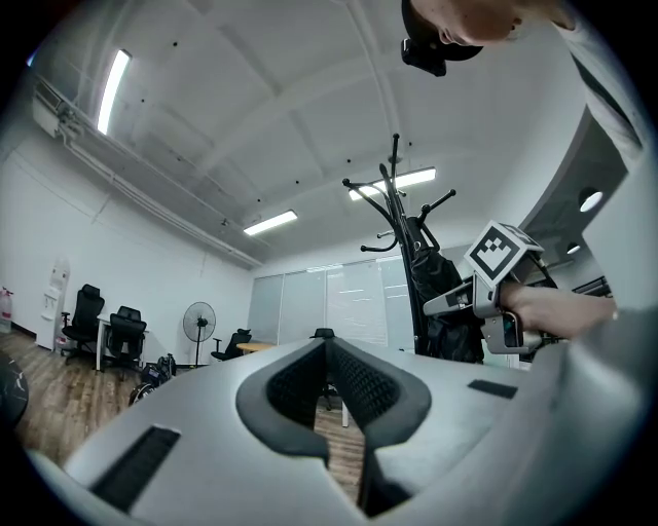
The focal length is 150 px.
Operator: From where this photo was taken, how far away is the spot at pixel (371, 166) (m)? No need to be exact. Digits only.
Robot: 2.6
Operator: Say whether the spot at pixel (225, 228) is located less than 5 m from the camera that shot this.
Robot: yes
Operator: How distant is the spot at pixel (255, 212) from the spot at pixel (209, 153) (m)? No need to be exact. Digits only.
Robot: 1.8
